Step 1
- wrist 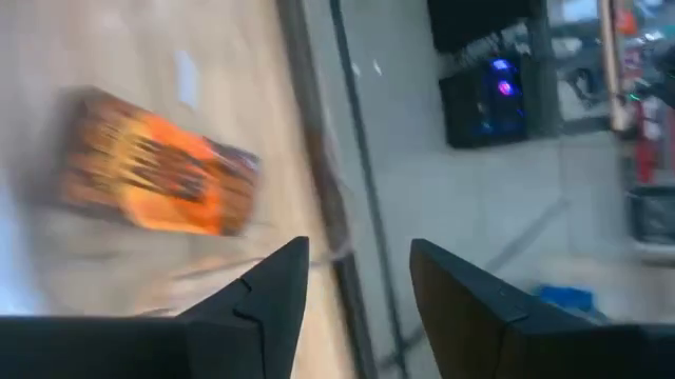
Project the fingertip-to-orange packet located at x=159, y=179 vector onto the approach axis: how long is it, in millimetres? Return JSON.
{"answer_mm": 112}
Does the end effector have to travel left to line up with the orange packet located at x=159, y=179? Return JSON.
{"answer": true}
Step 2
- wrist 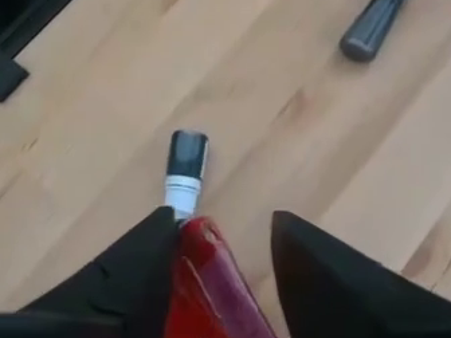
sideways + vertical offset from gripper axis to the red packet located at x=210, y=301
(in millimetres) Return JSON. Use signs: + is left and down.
{"left_mm": 6, "down_mm": 6}
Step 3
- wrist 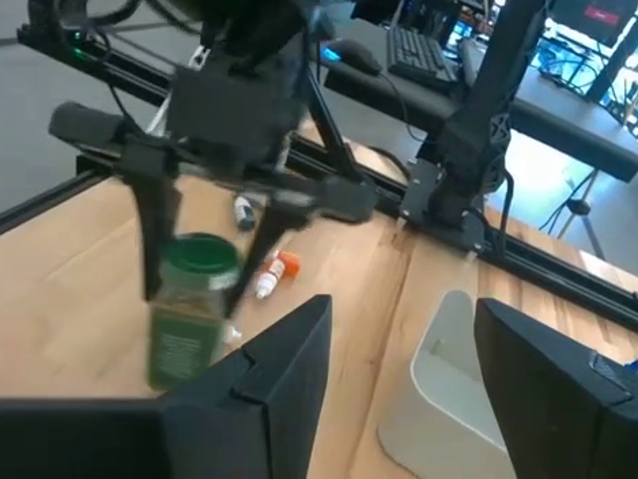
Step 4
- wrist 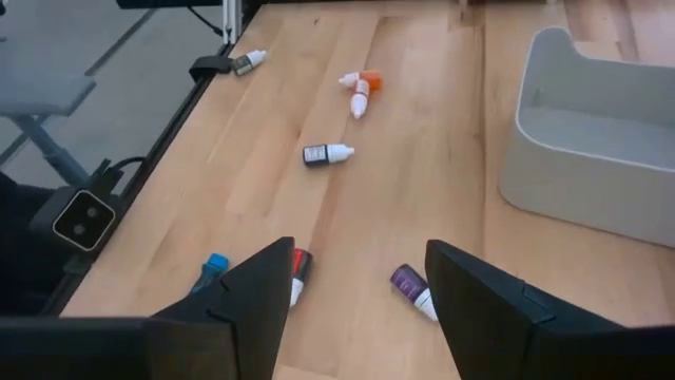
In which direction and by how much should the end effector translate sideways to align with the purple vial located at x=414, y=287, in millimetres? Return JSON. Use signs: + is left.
{"left_mm": -45}
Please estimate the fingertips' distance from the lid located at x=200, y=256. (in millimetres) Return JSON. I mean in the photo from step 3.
{"answer_mm": 179}
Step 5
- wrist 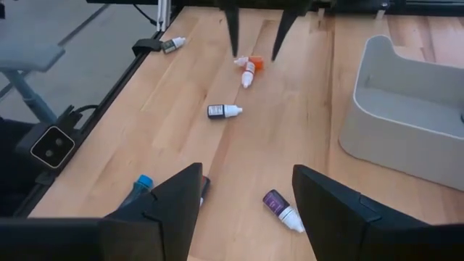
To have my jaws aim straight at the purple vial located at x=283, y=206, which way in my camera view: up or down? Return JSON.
{"answer": "down"}
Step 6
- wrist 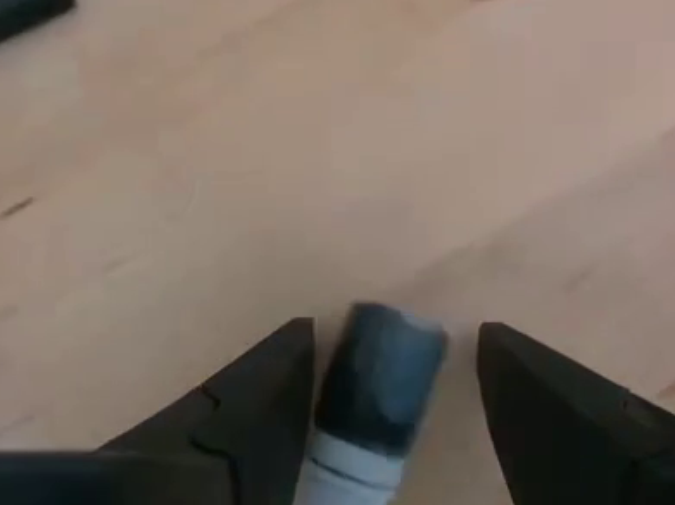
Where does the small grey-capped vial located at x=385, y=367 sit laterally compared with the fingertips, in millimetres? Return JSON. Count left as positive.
{"left_mm": 5}
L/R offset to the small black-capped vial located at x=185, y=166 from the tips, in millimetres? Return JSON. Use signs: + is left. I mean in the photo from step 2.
{"left_mm": 13}
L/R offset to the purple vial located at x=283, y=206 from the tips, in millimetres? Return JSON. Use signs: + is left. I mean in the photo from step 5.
{"left_mm": -43}
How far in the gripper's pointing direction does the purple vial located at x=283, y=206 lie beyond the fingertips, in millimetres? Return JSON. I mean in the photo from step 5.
{"answer_mm": 101}
